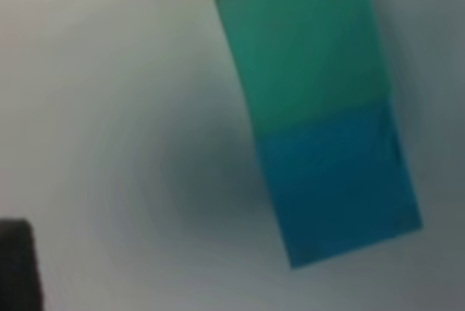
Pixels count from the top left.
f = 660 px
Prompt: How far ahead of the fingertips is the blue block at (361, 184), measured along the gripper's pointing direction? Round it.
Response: 8 centimeters

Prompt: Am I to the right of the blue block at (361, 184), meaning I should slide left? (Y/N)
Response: N

